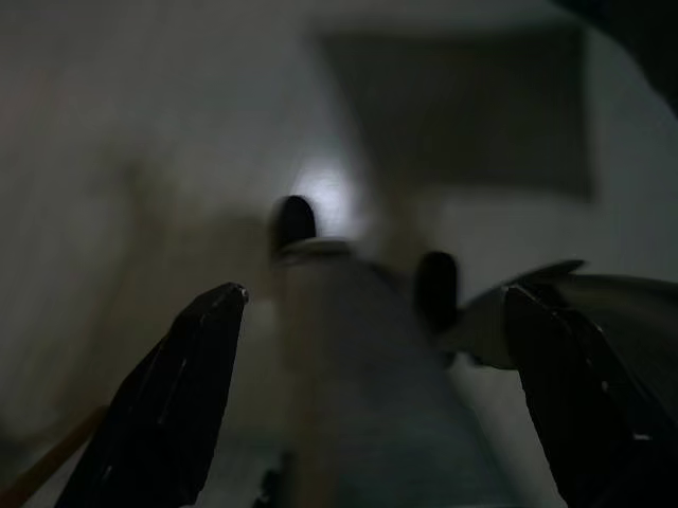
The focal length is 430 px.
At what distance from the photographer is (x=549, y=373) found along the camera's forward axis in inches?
3.44

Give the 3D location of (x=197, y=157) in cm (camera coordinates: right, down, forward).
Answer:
(-19.5, -12.8, 58.0)

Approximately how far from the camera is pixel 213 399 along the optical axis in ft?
0.29

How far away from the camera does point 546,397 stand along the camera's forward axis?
8.8 cm

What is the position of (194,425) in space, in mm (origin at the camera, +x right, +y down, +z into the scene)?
(-27, 32, 78)

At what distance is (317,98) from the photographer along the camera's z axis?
23.50 inches

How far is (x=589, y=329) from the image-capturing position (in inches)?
3.25

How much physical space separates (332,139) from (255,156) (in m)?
0.11

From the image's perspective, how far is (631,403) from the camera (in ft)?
0.22

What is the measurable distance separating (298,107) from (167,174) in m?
0.20

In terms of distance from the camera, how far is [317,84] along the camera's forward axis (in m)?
0.60

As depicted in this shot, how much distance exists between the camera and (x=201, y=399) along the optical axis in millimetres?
81

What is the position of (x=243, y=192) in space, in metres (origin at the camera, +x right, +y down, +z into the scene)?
(-0.137, -0.083, 0.593)

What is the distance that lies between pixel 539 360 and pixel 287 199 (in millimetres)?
520

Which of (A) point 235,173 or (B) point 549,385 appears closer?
(B) point 549,385

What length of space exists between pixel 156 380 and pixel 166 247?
550 mm

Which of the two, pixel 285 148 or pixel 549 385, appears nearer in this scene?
pixel 549 385

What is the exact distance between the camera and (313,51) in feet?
1.94

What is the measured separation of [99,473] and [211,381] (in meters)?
0.03

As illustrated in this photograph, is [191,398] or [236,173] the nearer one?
[191,398]

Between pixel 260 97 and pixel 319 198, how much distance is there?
158 millimetres
